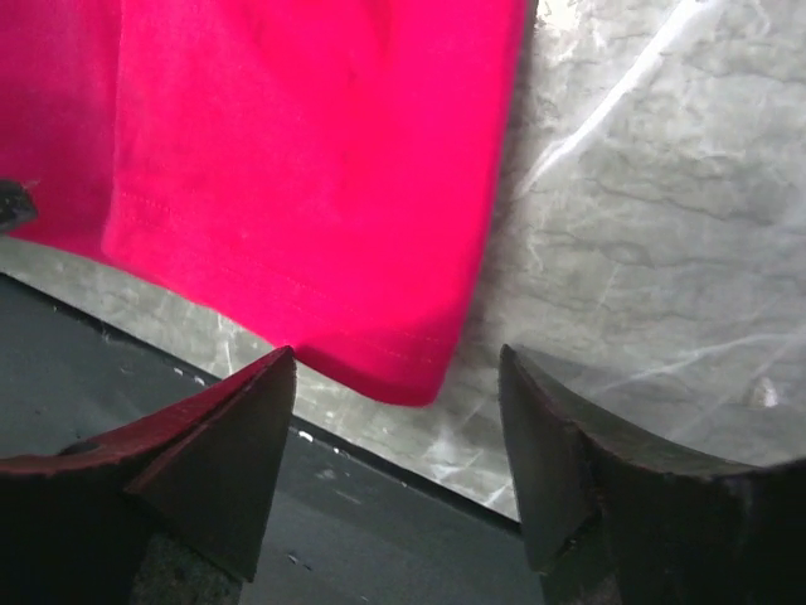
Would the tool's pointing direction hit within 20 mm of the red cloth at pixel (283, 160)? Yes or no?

No

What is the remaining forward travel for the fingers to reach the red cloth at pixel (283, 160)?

The red cloth at pixel (283, 160): 1.5 in.

